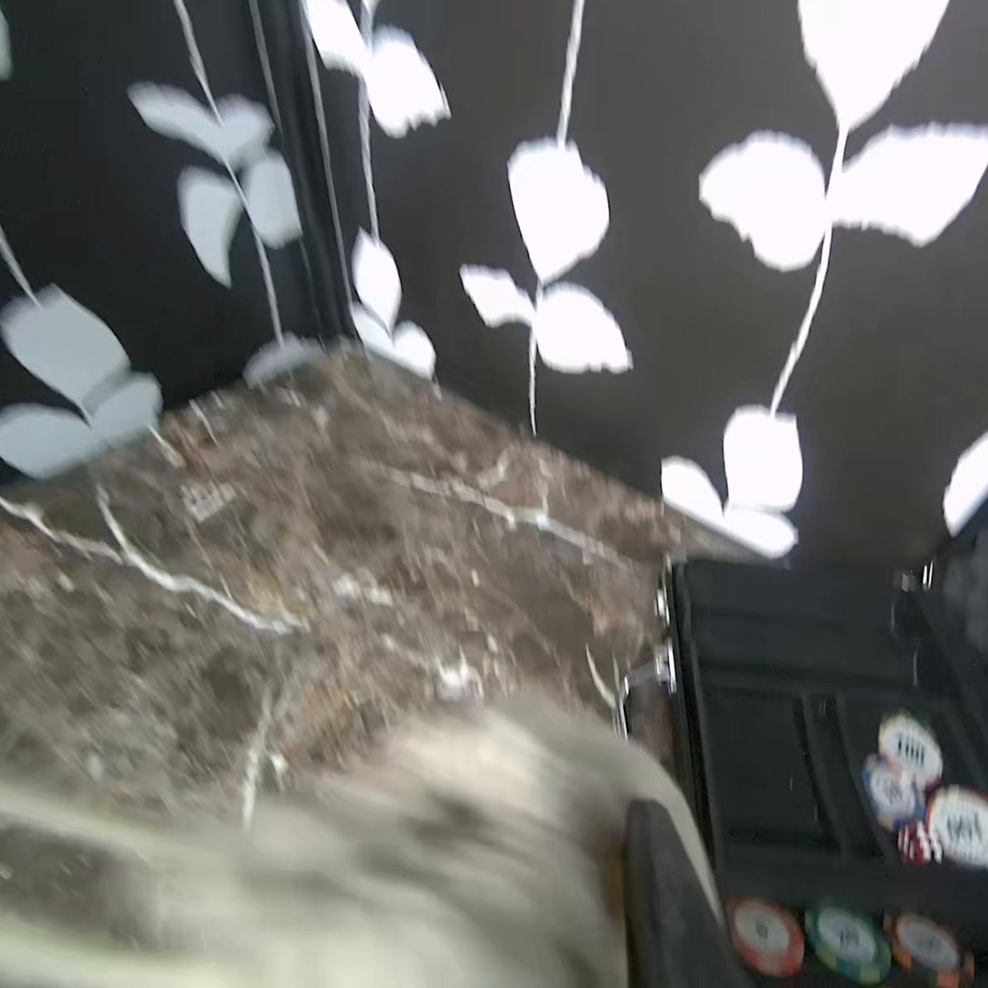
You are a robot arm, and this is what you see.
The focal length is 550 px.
**Forward gap along the approach axis between gripper tips and the chip at [766, 934]?
A. 9.6cm
B. 4.5cm**
A. 9.6cm

**Determine whether the chip at [766, 934] is positioned to the right of the gripper in the frame.
A. Yes
B. No**
A. Yes

**Where is the chip at [766, 934] vertically relative to where my hand is pointing, in the wrist camera image?
A. down: 21.2cm
B. up: 21.2cm**
A. down: 21.2cm

